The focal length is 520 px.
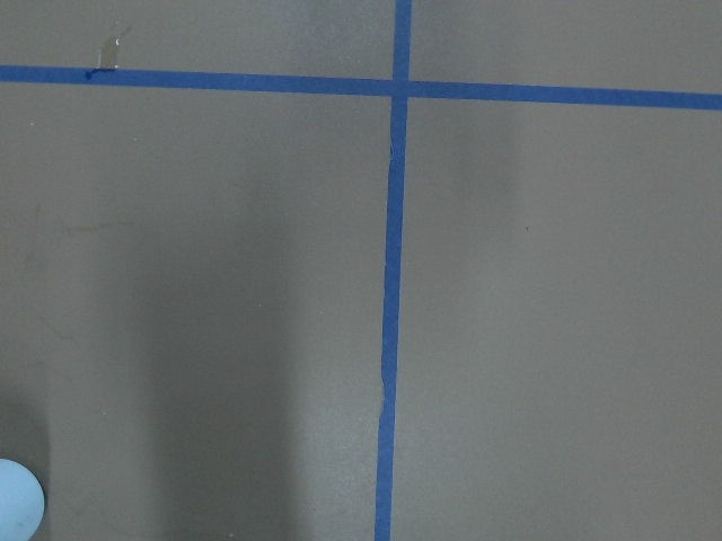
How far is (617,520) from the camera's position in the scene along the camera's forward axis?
34.4cm

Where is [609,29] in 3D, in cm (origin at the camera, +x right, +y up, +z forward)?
(16.0, 15.4, 33.5)

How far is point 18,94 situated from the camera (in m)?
0.32

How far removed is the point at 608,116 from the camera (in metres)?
0.34

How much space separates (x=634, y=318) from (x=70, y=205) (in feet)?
1.21

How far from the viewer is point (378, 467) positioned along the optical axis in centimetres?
33.8

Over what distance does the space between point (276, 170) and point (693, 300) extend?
11.21 inches

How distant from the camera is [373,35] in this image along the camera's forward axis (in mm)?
330

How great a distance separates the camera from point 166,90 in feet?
1.07

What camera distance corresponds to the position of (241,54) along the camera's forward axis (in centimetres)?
32.8

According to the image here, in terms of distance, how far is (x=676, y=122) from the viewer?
338 millimetres

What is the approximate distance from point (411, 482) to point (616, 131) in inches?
10.42

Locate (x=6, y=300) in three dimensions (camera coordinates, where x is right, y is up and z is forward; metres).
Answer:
(-0.224, -0.020, 0.328)

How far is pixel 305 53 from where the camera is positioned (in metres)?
0.33

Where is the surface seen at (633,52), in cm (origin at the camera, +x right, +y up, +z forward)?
(17.6, 14.0, 33.6)

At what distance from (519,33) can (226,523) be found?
1.208 ft

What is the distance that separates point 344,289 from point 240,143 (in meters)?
0.11

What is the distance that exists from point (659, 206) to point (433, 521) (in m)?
0.25
